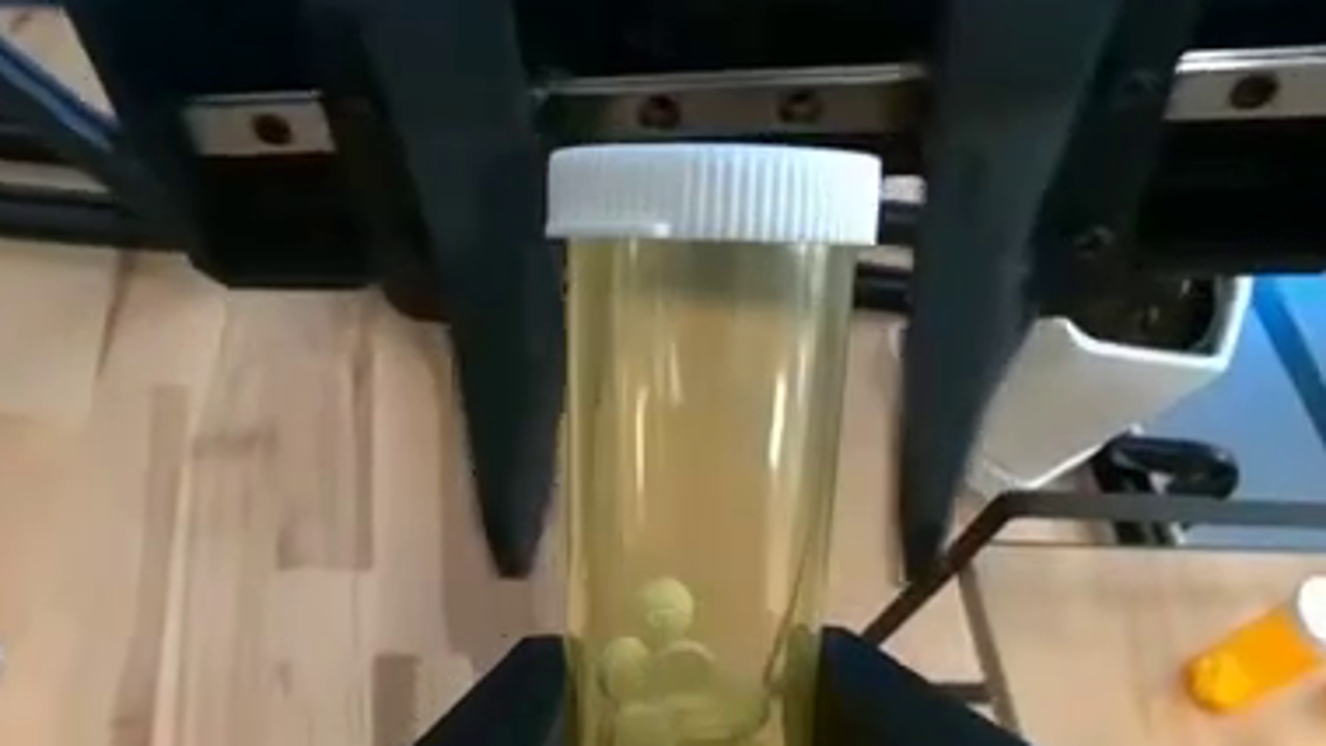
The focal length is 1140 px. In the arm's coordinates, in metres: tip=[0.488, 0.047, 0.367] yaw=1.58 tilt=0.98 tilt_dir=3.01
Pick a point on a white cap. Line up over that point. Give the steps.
White cap: at (697, 190)
Spot straight below the gripper: (695, 676)
Gap right in the picture ≈ -0.010 m
Gap up in the picture ≈ 0.024 m
Picture right, in the arm's axes = (cos(yaw), sin(yaw)) = (cos(1.58), sin(1.58)) = (-0.009, 1.000)
Picture up, in the arm's axes = (-sin(yaw), cos(yaw)) = (-1.000, -0.009)
Move = gap right * picture right + gap up * picture up = -0.010 * (-0.009, 1.000) + 0.024 * (-1.000, -0.009) = (-0.024, -0.010) m
Goal = tip + move = (0.488, 0.047) + (-0.024, -0.010) = (0.464, 0.037) m
Distance to move = sqrt((-0.024)^2 + (-0.010)^2) = 0.026 m
Lined up to begin with (within 0.02 m)? 0.026 >= 0.02, so no
